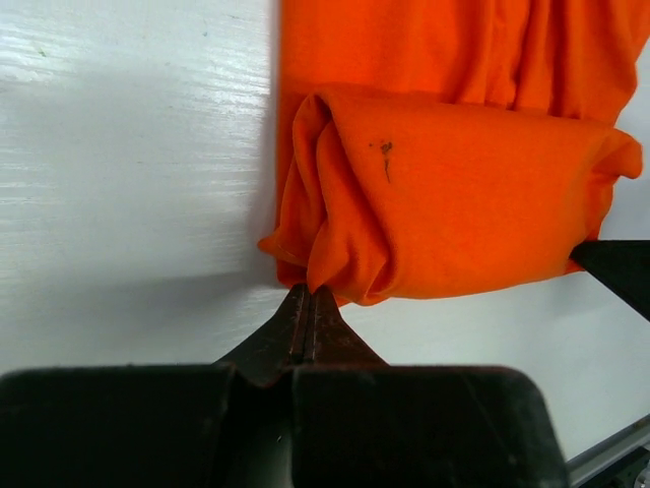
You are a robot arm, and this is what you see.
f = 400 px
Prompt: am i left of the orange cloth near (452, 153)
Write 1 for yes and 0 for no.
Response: 1

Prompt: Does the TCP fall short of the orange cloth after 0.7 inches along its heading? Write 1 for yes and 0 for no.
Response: 1

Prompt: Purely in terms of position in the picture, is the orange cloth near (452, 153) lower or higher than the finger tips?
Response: higher

